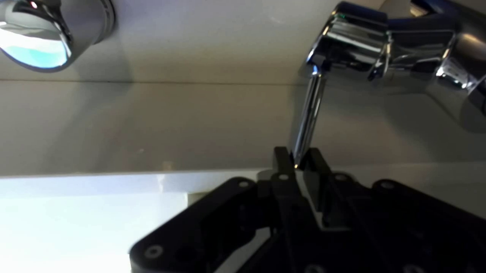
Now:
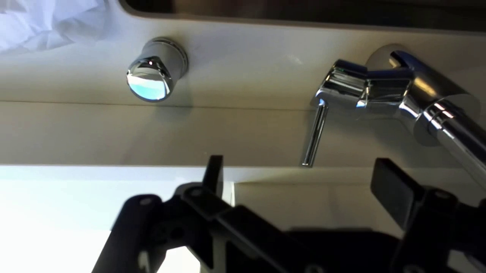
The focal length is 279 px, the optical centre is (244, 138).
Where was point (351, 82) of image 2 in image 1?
[362, 37]
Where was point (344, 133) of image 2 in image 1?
[345, 115]
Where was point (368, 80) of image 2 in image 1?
[388, 33]
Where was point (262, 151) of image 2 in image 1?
[230, 145]
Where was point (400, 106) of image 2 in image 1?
[437, 74]
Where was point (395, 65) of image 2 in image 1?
[418, 14]
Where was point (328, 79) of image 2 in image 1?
[326, 33]
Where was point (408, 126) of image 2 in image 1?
[447, 103]
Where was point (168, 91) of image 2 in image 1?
[69, 55]
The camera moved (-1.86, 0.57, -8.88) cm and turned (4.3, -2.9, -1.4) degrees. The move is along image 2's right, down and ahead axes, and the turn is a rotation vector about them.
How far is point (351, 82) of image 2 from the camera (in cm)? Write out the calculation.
In image 1: (362, 37)
Lens distortion: small
Without the rotation = (362, 37) rotated by (-4.3, 2.9, 1.4) degrees = (378, 61)
Shift in x = 378 - 351 = 27 px
Pixels from centre = 378 - 244 = 134 px
Depth = (focal length * move right - pixels from centre * move ahead) / shift = (279 * (-1.86) - 134 * (-8.88)) / 27 = (-518.94 - (-1189.92)) / 27 = 670.98 / 27 = 24.9 cm
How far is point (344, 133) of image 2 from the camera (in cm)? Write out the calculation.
In image 1: (345, 115)
Lens distortion: small
Without the rotation = (345, 115) rotated by (-4.3, 2.9, 1.4) degrees = (361, 138)
Shift in x = 361 - 344 = 17 px
Pixels from centre = 361 - 244 = 117 px
Depth = (focal length * move right - pixels from centre * move ahead) / shift = (279 * (-1.86) - 117 * (-8.88)) / 17 = (-518.94 - (-1038.96)) / 17 = 520.02 / 17 = 30.6 cm
